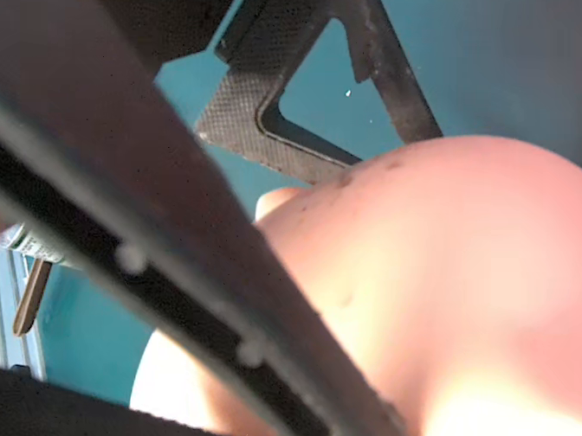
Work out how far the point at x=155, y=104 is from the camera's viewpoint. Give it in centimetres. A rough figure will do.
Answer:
About 6cm.
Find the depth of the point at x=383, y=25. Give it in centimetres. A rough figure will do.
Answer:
About 16cm.
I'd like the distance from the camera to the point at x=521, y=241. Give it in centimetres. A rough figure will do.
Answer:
About 8cm.
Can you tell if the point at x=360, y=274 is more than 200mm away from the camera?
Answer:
No.
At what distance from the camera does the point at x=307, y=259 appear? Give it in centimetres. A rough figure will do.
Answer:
About 10cm.
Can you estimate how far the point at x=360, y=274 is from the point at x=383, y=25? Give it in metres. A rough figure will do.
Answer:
About 0.09m.
